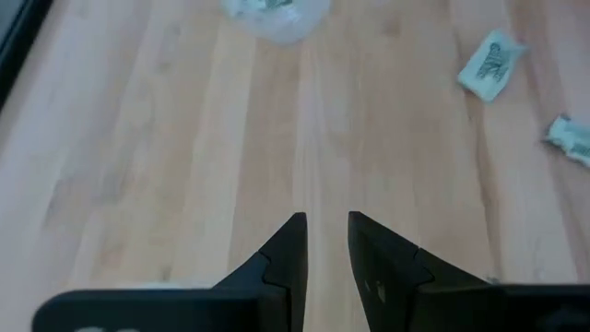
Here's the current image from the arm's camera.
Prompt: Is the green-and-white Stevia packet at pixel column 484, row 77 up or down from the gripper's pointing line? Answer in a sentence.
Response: In the gripper frame, the vertical direction toward the green-and-white Stevia packet at pixel column 484, row 77 is up.

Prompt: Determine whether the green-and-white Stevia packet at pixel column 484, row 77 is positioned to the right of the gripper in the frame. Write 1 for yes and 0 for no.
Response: 1

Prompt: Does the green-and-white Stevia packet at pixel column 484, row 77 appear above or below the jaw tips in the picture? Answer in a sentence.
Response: In the picture, the green-and-white Stevia packet at pixel column 484, row 77 is above the jaw tips.

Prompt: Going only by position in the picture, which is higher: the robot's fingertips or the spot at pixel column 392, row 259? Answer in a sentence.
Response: The robot's fingertips are higher in the picture.

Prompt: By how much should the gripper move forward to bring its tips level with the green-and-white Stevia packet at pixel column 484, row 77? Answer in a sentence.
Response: For the fingertips to be even with the green-and-white Stevia packet at pixel column 484, row 77, the arm must advance 5.9 inches.

